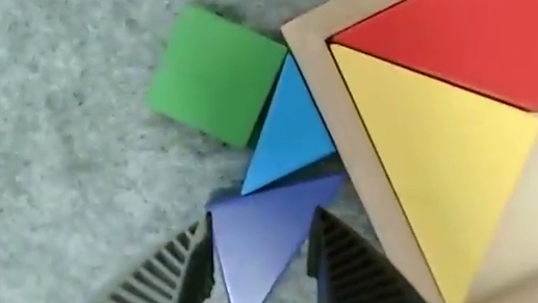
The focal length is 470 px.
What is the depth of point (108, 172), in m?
0.164
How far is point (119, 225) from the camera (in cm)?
16.6
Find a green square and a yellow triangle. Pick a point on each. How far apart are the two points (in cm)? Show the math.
Green square: pixel (218, 72), depth ≈ 14.9 cm
Yellow triangle: pixel (453, 147), depth ≈ 15.0 cm
Offset across the image ≈ 7.8 cm
Depth offset = 15.0 - 14.9 = 0.1 cm
Total distance = √(offset across the image² + depth offset²) = √(7.8² + 0.1²) = 7.8 cm
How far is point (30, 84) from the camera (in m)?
0.163
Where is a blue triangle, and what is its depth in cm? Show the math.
Location: (293, 140)
Edges: (263, 123), (334, 147)
Size in pixels = √((334 - 263)² + (147 - 123)²) = 75 px
Physical size ≈ 2.4 cm
Distance = focal length · physical size / size in pixels = 470 · 2.4 / 75 = 15.0 cm
